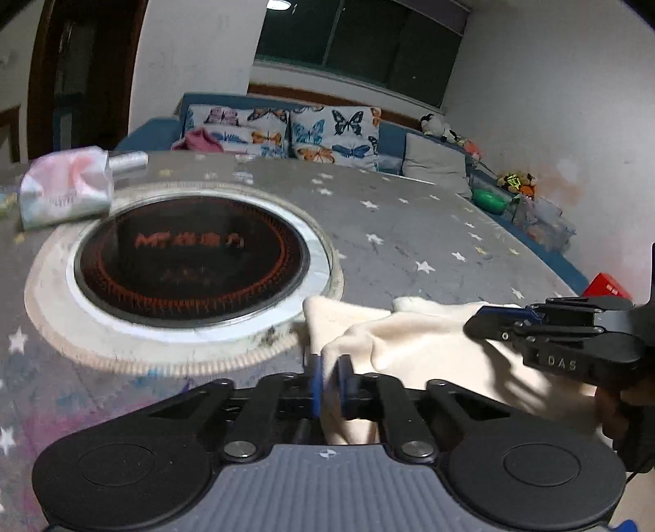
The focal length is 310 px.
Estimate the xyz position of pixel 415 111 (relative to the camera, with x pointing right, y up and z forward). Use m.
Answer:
(0.832, 1.696, 2.501)

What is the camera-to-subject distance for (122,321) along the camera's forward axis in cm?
17.6

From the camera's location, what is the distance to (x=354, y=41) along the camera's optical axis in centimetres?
208.6

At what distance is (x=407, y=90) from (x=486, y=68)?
873 mm

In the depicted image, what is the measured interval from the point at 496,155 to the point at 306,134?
1.70m

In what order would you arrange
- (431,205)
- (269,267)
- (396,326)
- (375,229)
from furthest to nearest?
(431,205) → (375,229) → (269,267) → (396,326)

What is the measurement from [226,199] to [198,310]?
0.681 ft

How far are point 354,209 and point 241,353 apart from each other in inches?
11.64

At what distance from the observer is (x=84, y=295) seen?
18.1cm

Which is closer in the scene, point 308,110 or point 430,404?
point 430,404

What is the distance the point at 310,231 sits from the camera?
0.34 m

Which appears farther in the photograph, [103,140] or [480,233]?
[103,140]

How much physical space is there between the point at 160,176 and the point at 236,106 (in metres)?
1.48

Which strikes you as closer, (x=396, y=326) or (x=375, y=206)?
(x=396, y=326)

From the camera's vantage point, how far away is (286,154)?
1.74 meters

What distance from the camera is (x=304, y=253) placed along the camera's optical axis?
301 mm

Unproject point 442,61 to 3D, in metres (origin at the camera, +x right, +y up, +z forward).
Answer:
(1.186, 2.369, 2.368)

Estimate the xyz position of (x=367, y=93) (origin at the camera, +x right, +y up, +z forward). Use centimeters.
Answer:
(32.7, 168.9, 225.2)

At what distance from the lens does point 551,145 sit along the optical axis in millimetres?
1664

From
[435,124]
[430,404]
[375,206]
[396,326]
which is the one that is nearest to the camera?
[430,404]

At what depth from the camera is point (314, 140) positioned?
1706mm

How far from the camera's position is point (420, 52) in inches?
89.23

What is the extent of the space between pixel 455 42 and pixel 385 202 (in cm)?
326.1
